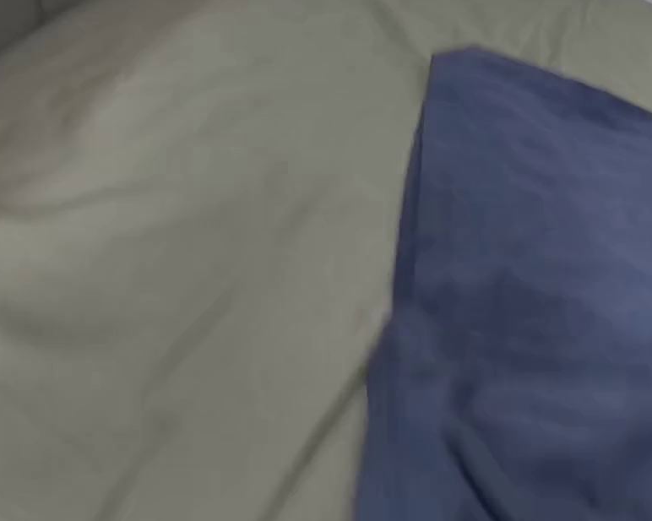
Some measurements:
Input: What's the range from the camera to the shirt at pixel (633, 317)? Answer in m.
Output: The shirt at pixel (633, 317) appears at a camera distance of 0.221 metres.
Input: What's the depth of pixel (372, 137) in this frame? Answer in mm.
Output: The camera is separated from pixel (372, 137) by 314 millimetres.
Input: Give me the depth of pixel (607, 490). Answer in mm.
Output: From the lens, pixel (607, 490) is about 159 millimetres away.
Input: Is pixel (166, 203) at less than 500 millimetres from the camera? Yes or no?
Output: yes
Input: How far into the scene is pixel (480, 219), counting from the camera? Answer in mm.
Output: In this image, the depth of pixel (480, 219) is roughly 265 millimetres.
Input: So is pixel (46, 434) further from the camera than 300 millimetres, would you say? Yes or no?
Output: no
